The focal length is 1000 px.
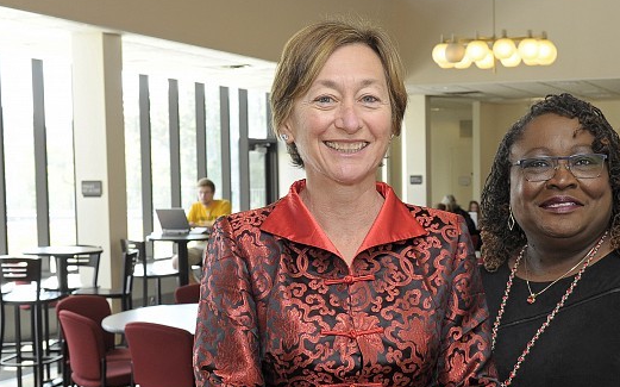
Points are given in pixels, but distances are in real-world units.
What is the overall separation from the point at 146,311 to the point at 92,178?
437 cm

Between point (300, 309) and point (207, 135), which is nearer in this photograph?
point (300, 309)

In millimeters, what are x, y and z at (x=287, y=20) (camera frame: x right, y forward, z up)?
(-289, 13523, 2275)

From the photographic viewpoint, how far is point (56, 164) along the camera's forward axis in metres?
13.9

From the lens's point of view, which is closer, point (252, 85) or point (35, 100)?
point (35, 100)

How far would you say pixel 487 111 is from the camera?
796 inches

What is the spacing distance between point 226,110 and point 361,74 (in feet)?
53.0

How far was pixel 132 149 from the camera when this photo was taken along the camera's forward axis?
1561 centimetres

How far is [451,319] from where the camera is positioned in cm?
165

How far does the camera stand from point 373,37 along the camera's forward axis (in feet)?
5.57

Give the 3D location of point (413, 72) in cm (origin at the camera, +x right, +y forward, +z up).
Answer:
(172, 1670, 200)

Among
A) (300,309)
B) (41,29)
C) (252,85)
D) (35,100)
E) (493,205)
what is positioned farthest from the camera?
(252,85)

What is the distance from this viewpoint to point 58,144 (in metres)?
13.9

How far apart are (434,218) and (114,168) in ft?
31.6

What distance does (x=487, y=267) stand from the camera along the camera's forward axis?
195 centimetres

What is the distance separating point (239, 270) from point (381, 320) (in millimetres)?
242

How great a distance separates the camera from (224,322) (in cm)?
158

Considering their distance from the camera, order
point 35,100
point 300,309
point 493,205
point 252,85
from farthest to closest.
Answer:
point 252,85, point 35,100, point 493,205, point 300,309

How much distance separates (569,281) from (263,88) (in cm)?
1555

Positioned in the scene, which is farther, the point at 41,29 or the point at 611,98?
the point at 611,98

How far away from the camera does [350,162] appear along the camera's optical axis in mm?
1650

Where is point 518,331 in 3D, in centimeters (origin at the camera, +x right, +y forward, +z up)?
(37, 177, -25)

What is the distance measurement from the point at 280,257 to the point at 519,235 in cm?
56
